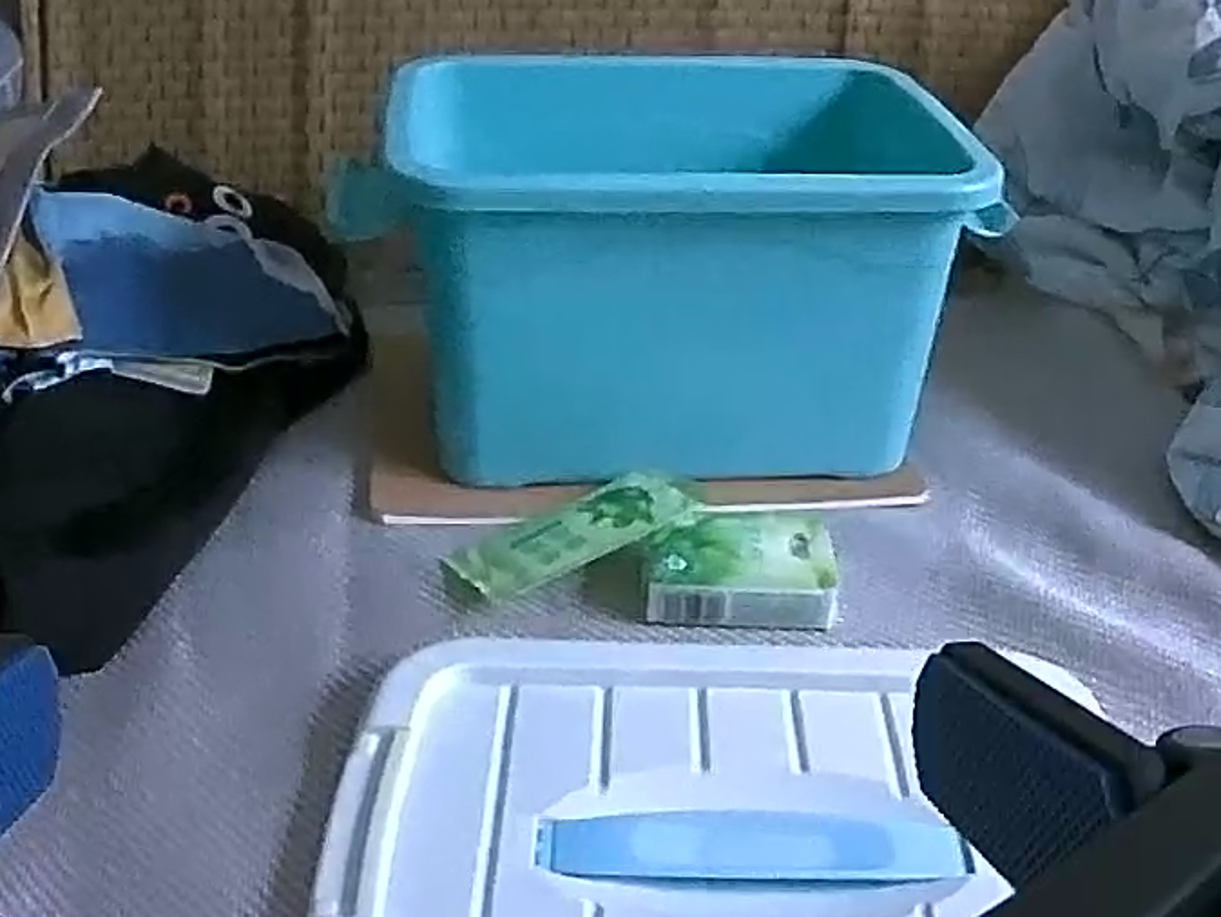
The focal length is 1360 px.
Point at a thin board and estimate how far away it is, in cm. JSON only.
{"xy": [430, 495], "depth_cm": 58.9}
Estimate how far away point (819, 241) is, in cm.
53.4
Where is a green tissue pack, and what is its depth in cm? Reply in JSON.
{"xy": [738, 573], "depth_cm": 49.7}
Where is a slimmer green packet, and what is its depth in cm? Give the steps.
Pixel: (567, 539)
Opposite edges: (453, 586), (692, 487)
Span in the image = √((692 − 453)² + (586 − 487)²) = 259 px
Actual span ≈ 10.6 cm
Distance from the camera = focal length × actual span ÷ span in the image = 1360 × 10.6 ÷ 259 = 55.7 cm
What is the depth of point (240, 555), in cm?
55.0
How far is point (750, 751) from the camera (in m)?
0.422
